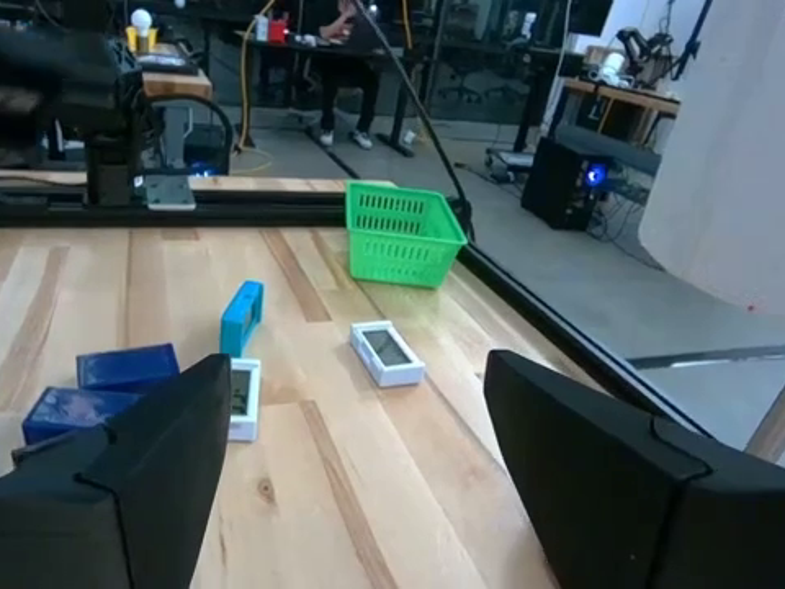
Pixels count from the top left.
Question: sideways move needed to align with the green basket seen at (386, 239)?
A. left 0.051 m
B. right 0.051 m
Answer: B.

Question: does the blue charger seen at (125, 370) fall within 0.6 m of gripper tips
A. Yes
B. No
Answer: A.

Question: In gripper-forward terms, how far away is the green basket seen at (386, 239) from the tips?
A. 0.719 m
B. 0.390 m
Answer: B.

